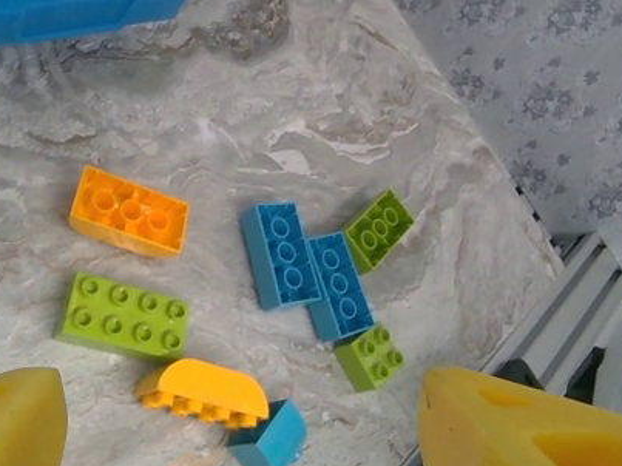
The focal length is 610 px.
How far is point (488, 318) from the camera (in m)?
0.471
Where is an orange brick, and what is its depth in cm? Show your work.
Pixel: (131, 210)
Edge pixels: (74, 195), (185, 237)
Size in pixels = √((185 - 74)² + (237 - 195)²) = 119 px
Real size ≈ 6.5 cm
Distance = focal length · real size / size in pixels = 610 · 6.5 / 119 = 33.3 cm
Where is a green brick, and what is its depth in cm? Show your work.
Pixel: (122, 315)
Edge pixels: (63, 304), (186, 334)
Size in pixels = √((186 - 63)² + (334 - 304)²) = 127 px
Real size ≈ 6.6 cm
Distance = focal length · real size / size in pixels = 610 · 6.6 / 127 = 31.7 cm
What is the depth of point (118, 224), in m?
0.330
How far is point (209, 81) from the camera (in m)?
0.426
